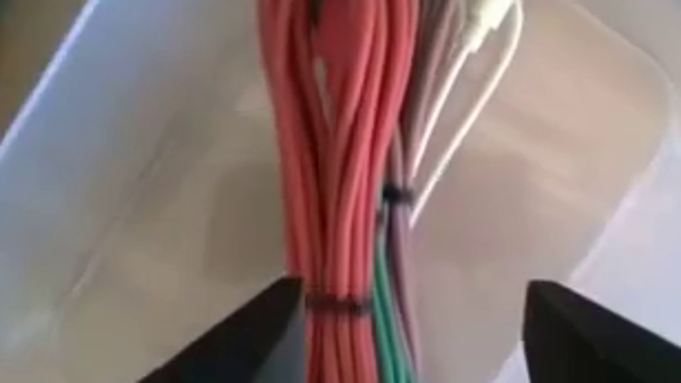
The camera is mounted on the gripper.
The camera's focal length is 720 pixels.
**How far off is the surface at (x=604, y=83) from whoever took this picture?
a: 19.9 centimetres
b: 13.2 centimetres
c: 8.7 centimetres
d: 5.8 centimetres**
a

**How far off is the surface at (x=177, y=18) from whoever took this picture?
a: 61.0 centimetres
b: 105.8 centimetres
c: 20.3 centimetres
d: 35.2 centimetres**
c

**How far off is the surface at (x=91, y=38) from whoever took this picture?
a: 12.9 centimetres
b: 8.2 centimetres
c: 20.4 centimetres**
c

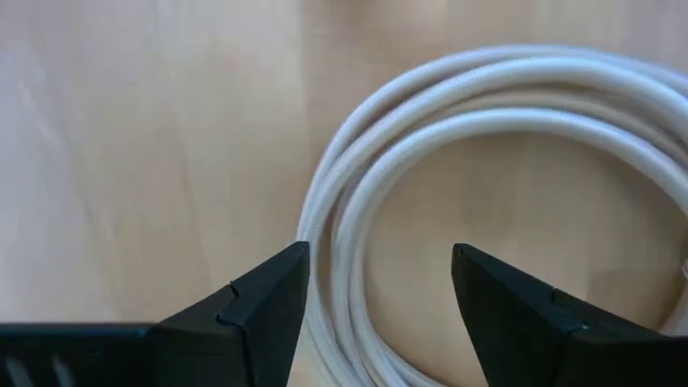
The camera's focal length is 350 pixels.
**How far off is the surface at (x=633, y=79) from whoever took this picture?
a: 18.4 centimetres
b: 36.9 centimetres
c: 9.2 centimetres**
c

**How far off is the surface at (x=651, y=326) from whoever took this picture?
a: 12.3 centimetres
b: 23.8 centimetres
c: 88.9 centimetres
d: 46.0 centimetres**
a

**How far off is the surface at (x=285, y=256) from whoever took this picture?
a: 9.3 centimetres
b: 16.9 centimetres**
a

